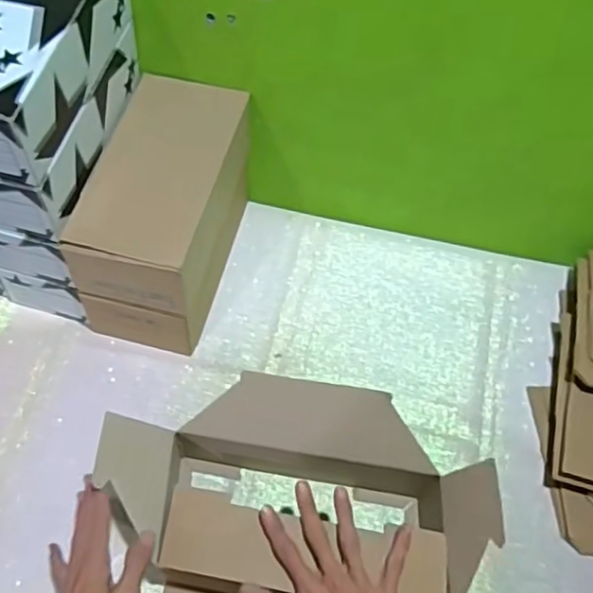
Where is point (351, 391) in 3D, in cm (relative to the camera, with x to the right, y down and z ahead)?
(4.9, 9.5, 65.7)

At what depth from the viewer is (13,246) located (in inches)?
27.47

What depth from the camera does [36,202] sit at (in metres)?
0.615

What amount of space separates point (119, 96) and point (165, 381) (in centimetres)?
35.5

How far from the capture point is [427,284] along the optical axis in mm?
913

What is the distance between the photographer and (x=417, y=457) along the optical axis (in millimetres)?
672

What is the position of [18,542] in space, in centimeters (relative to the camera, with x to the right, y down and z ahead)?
(-32.5, 28.7, 69.8)

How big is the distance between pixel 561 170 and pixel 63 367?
0.647m

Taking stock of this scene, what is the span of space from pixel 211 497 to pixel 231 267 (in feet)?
1.185

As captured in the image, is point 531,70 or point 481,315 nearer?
point 531,70

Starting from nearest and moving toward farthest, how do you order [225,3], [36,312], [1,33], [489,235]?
[1,33], [225,3], [36,312], [489,235]

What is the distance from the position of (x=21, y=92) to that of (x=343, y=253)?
0.506m

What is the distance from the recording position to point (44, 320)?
32.64 inches

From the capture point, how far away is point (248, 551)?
2.005 feet

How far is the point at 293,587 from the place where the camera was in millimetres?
598

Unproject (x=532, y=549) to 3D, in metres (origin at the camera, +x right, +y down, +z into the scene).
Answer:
(0.245, 0.273, 0.739)

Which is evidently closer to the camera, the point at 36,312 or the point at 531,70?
the point at 531,70

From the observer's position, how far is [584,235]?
876 mm

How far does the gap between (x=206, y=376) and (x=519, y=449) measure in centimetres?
37.7

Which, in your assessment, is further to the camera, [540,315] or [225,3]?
[540,315]

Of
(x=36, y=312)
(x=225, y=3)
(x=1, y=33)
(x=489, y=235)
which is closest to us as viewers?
(x=1, y=33)

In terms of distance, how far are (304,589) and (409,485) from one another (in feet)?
0.581

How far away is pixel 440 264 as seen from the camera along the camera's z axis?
3.062 feet
